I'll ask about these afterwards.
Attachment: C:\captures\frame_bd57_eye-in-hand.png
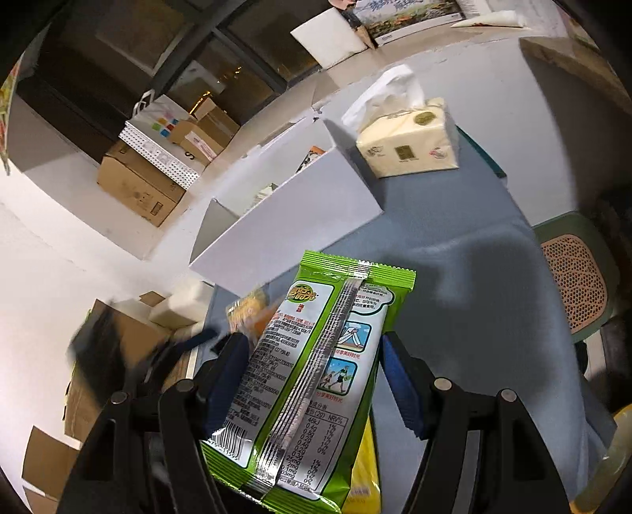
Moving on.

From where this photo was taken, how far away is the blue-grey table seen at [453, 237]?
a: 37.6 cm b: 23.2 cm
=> b: 23.2 cm
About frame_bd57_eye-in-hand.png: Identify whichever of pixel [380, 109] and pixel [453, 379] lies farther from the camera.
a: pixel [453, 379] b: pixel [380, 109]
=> b: pixel [380, 109]
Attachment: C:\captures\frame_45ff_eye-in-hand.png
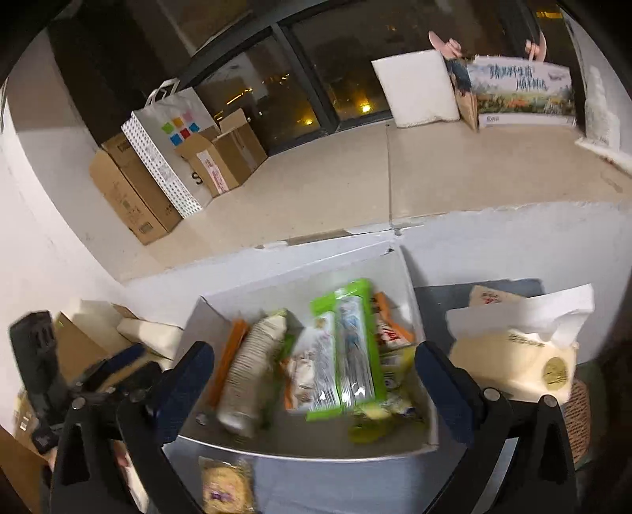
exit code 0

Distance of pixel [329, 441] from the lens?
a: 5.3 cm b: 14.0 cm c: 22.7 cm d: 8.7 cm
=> c: 22.7 cm
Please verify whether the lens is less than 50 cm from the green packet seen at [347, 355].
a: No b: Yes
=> b: Yes
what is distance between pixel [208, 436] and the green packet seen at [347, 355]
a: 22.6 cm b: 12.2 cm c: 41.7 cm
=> a: 22.6 cm
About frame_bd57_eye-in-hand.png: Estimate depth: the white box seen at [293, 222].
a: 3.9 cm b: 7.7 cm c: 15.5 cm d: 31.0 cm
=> d: 31.0 cm
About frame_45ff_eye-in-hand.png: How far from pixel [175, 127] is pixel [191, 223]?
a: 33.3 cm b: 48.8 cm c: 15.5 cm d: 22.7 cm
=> a: 33.3 cm
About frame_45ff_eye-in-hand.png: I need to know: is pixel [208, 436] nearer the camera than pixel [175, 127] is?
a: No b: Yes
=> b: Yes
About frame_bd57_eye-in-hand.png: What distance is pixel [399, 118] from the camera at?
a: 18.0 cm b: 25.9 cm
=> b: 25.9 cm
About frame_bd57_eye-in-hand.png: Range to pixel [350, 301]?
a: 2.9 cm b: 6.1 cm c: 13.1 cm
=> c: 13.1 cm
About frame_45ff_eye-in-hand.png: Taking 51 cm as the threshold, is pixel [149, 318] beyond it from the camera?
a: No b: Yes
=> b: Yes
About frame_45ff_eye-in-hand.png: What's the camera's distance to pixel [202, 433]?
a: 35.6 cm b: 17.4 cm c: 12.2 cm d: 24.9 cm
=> d: 24.9 cm
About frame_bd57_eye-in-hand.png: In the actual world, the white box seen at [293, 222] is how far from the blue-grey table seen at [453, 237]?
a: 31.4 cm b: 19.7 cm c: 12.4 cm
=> b: 19.7 cm
